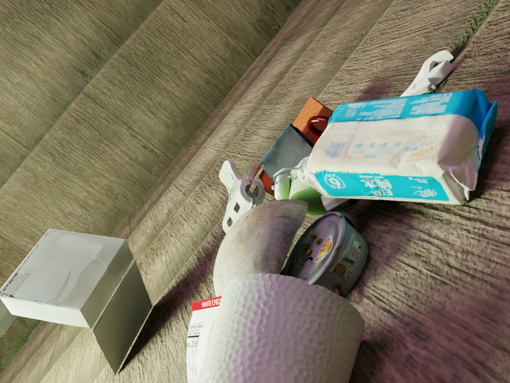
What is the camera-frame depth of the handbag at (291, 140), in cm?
89.8
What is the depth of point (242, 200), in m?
0.851
